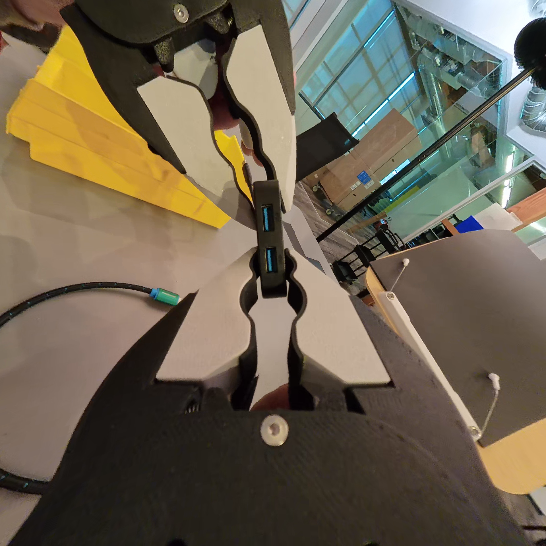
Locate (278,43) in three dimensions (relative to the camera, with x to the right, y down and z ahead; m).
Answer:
(0.003, -0.116, 0.115)

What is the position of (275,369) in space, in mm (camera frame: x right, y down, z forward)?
(5, 151, 359)

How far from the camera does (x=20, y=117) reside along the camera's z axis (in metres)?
0.238

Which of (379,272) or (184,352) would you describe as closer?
(184,352)

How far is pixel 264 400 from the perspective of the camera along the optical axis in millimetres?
305

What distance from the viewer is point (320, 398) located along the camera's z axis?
7.1 cm

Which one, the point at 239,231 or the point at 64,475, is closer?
the point at 64,475

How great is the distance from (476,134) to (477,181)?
2.609ft

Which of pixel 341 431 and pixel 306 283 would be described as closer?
pixel 341 431

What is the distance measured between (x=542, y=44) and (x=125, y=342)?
7.312ft

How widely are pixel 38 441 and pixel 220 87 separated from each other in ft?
0.906

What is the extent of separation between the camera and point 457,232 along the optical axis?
138.3cm

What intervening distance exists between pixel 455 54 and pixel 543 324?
5.004 metres

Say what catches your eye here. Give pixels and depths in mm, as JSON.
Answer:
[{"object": "black pole", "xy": [417, 161], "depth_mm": 1597}]

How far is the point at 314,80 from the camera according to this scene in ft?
15.029

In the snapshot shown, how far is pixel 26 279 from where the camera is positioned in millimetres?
212

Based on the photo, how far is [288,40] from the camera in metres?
0.116

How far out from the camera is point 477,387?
0.317 meters
